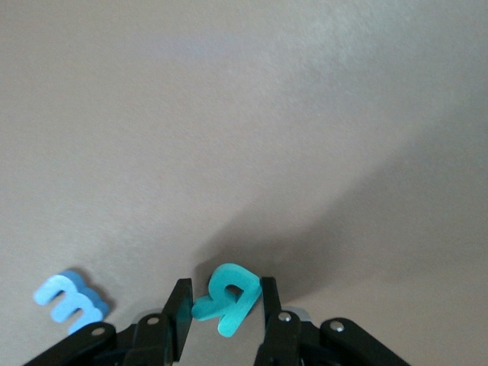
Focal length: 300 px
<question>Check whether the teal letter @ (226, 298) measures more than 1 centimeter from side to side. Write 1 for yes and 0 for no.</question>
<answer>1</answer>
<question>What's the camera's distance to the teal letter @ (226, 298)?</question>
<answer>Its depth is about 14.8 centimeters.</answer>
